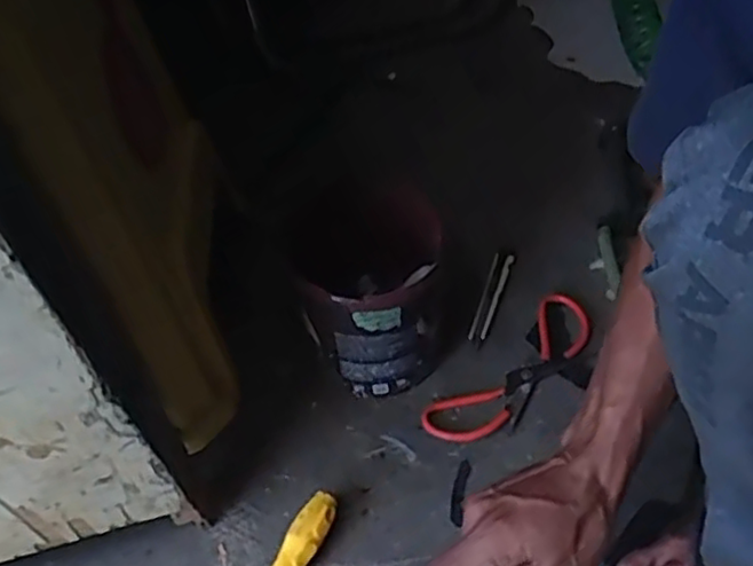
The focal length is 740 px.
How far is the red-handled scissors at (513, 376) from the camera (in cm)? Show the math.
Edge pixels: (438, 438), (582, 306)
True span across the view ≈ 18.7 cm
Span in pixels = √((582 − 438)² + (438 − 306)²) = 195 px
Depth = focal length × true span ÷ span in pixels = 740 × 18.7 ÷ 195 = 71.0 cm
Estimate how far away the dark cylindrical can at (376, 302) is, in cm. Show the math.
Edge pixels: (360, 185), (360, 397)
True span across the view ≈ 19.9 cm
Span in pixels = 397 − 185 = 212 px
Depth = focal length × true span ÷ span in pixels = 740 × 19.9 ÷ 212 = 69.5 cm
